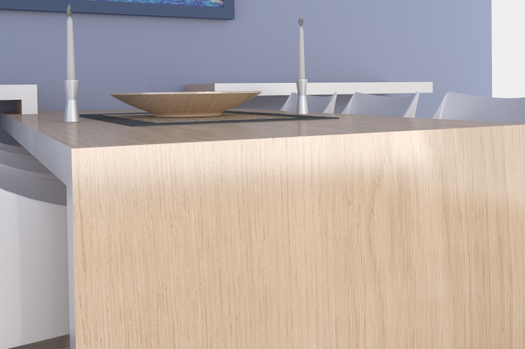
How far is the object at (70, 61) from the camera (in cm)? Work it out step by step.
Edges: (70, 5), (70, 122)
True span ≈ 34.4 cm
Span in pixels = 122 - 5 = 117 px
Focal length ≈ 650 px
Distance from the camera = focal length · true span / span in pixels = 650 · 34.4 / 117 = 191.1 cm
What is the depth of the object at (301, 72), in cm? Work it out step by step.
Edges: (302, 17), (302, 114)
True span ≈ 34.3 cm
Span in pixels = 114 - 17 = 97 px
Distance from the camera = focal length · true span / span in pixels = 650 · 34.3 / 97 = 229.8 cm
